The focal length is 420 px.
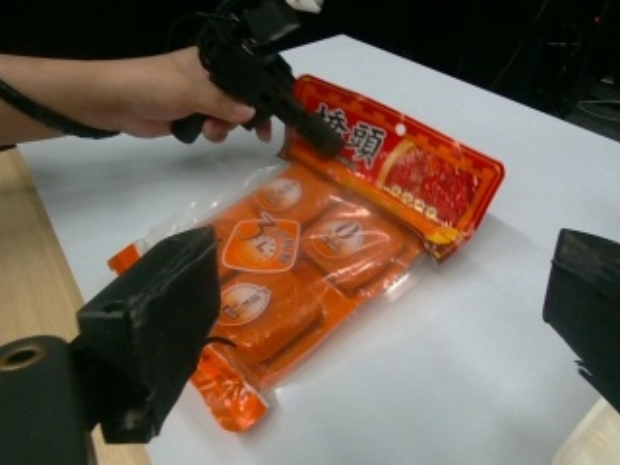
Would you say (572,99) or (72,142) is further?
(572,99)

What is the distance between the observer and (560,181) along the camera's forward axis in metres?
0.37

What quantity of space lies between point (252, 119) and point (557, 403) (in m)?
0.29

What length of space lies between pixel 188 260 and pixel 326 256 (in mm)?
215

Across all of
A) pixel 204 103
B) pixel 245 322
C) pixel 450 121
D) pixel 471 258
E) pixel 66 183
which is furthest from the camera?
pixel 450 121

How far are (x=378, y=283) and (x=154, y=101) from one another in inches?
8.89

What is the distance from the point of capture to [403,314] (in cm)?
27.8

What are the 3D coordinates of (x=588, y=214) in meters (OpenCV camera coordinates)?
(0.236, -0.016, 0.339)

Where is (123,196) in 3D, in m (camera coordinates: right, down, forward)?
(-0.170, -0.033, 0.397)

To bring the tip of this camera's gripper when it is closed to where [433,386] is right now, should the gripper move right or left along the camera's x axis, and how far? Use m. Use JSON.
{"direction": "right", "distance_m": 0.054}

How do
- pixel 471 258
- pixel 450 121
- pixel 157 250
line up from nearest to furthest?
pixel 157 250
pixel 471 258
pixel 450 121

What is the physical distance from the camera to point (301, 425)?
230 mm

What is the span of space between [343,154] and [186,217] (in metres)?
0.14

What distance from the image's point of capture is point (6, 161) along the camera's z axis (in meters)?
0.49

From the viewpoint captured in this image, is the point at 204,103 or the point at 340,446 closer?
the point at 340,446

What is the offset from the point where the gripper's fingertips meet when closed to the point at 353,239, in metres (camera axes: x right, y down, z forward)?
(0.015, -0.002, 0.191)

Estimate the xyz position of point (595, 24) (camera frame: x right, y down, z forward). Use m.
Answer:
(0.950, -0.694, 1.324)

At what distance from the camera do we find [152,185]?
0.41 m

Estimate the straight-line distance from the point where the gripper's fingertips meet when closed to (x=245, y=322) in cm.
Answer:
16.3

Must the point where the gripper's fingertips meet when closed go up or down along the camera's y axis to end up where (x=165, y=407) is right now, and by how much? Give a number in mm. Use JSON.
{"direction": "down", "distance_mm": 24}

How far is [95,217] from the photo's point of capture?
14.84 inches

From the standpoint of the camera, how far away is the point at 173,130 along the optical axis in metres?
0.38

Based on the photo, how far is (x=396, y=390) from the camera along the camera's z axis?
0.24m

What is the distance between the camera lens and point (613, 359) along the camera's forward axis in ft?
0.24

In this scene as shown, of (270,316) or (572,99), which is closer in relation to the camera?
(270,316)

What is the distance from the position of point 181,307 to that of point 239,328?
0.596 ft

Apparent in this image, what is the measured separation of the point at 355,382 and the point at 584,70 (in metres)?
1.70
